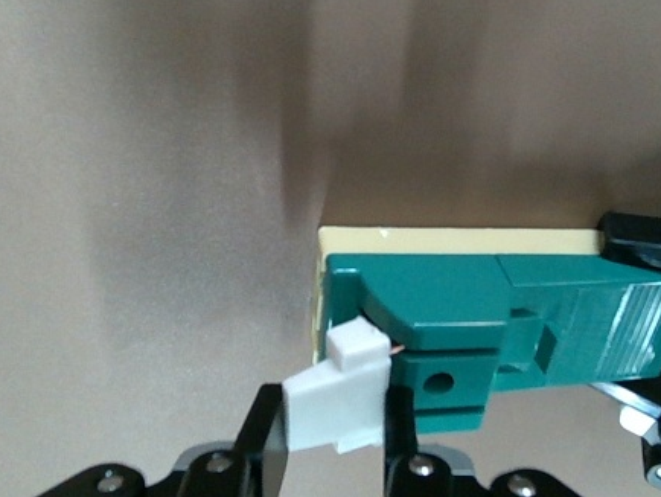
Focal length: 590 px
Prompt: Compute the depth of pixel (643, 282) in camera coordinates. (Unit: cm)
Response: around 17.1 cm

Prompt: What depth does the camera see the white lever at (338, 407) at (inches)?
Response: around 6.2 in

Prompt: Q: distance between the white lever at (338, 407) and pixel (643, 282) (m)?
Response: around 0.098 m

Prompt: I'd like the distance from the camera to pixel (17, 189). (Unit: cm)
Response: around 16.5 cm

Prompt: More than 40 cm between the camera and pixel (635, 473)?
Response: no

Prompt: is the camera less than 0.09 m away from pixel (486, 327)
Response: no

